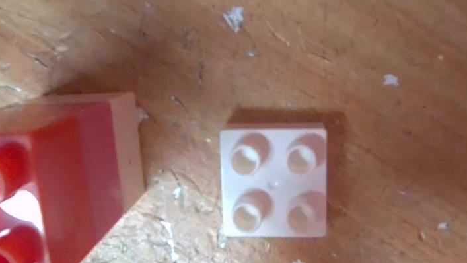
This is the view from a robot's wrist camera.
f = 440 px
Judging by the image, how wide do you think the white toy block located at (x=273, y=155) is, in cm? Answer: 3.2 centimeters.
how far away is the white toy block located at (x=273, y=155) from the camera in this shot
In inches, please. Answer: 5.3 inches.
